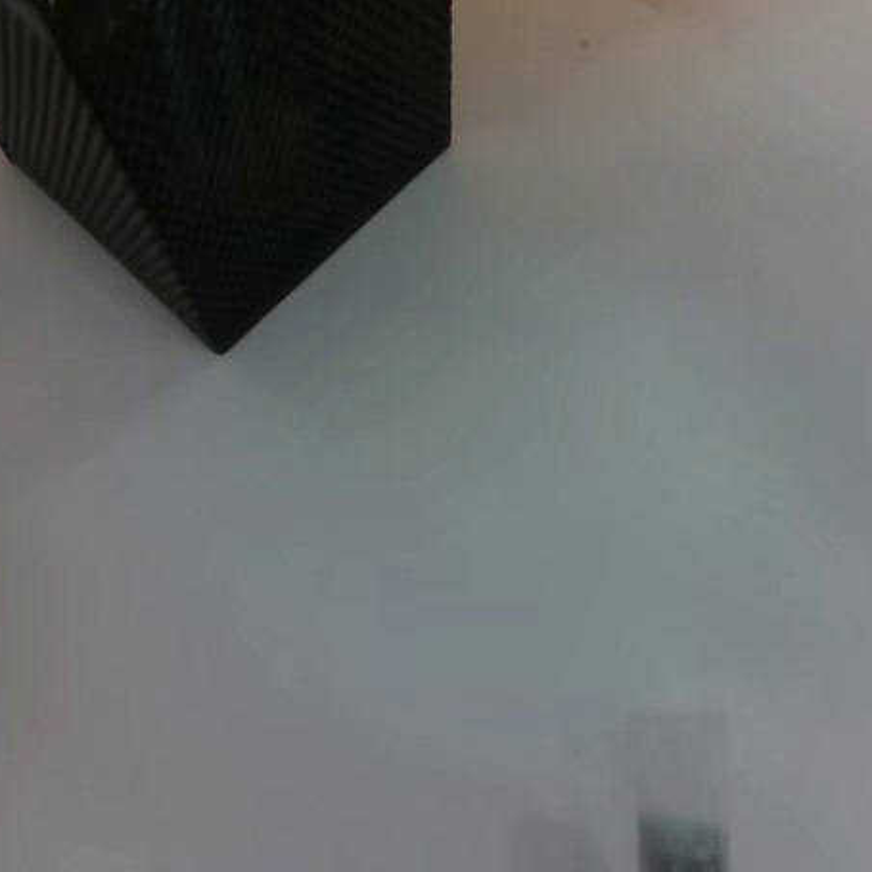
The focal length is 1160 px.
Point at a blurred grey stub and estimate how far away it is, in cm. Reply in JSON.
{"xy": [681, 805], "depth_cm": 20.8}
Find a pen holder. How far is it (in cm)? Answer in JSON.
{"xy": [244, 125], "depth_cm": 18.9}
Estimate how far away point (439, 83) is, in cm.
23.2
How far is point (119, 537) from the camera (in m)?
0.230
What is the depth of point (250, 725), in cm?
21.6
